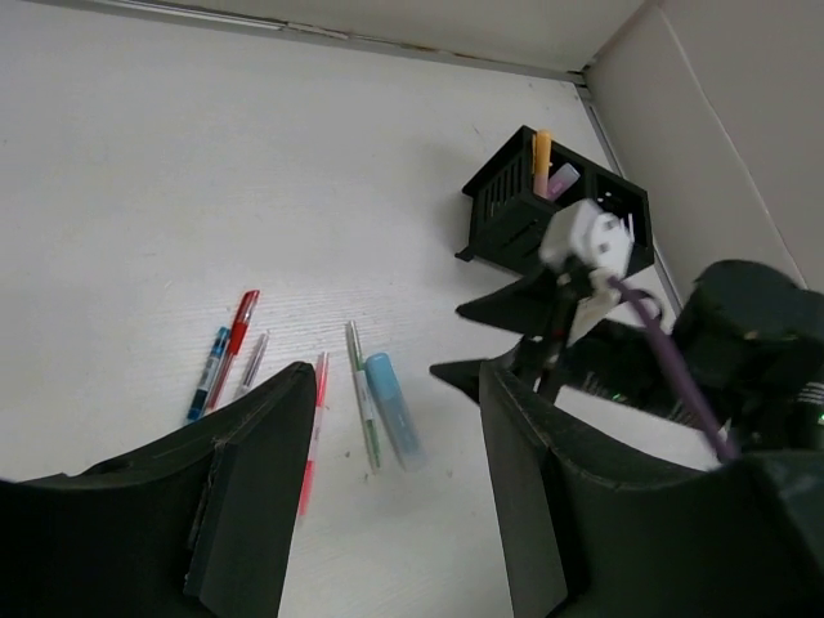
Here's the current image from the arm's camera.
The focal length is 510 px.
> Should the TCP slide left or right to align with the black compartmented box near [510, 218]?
Right
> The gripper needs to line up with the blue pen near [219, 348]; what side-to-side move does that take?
16.4 centimeters left
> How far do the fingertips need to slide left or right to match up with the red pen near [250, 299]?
14.7 centimeters left
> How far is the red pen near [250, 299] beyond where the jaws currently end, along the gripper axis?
22.5 centimeters
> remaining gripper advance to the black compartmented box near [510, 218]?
33.0 centimeters
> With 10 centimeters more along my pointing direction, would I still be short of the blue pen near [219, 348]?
Yes
